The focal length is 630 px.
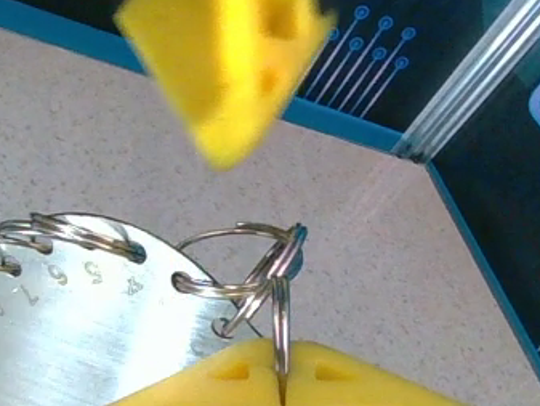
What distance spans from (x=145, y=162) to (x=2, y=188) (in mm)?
131

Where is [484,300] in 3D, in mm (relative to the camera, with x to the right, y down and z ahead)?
(229, 103, 680)

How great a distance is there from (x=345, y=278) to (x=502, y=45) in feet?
1.31

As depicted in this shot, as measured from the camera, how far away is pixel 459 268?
27.46 inches

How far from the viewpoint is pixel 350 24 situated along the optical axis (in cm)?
74.2

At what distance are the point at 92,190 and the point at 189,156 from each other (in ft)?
0.39

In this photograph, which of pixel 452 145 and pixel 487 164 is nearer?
pixel 487 164

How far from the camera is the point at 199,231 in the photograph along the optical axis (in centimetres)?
52.5

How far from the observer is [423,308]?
611 mm

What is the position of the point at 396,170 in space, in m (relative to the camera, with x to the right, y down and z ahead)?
(0.158, -0.041, 0.785)

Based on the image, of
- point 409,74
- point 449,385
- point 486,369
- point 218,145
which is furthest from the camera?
point 409,74

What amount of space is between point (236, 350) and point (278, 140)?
60.8 cm

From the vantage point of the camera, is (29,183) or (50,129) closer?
(29,183)

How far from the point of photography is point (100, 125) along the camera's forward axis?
554mm

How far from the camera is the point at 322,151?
721mm

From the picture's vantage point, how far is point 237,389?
0.08 metres

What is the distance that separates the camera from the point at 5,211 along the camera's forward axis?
1.442 feet

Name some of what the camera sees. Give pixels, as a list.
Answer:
- round metal plate [64, 342]
- keyring [276, 294]
